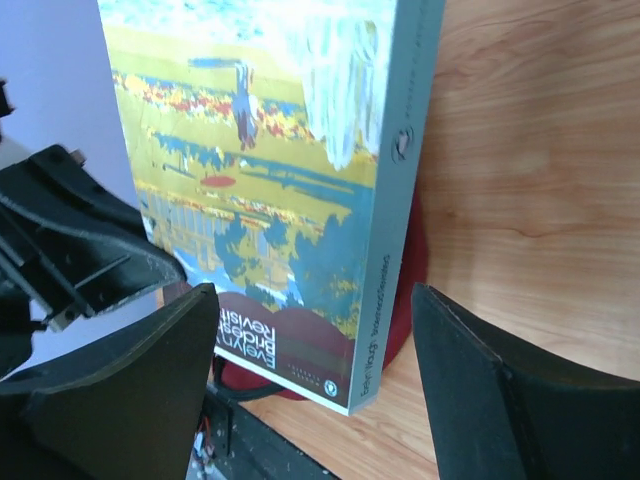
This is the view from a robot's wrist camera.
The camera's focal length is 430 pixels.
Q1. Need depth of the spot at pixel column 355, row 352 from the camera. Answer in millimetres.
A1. About 183 millimetres.

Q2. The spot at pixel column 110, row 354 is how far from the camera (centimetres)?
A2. It's 8.2 centimetres away.

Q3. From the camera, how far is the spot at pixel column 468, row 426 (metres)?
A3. About 0.088 metres.

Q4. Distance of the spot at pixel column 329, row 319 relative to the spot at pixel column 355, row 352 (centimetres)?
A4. ~1.8 centimetres

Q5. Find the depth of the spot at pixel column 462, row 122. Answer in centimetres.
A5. Estimated at 30.7 centimetres.

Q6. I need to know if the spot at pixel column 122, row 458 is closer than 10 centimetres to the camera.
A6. Yes.

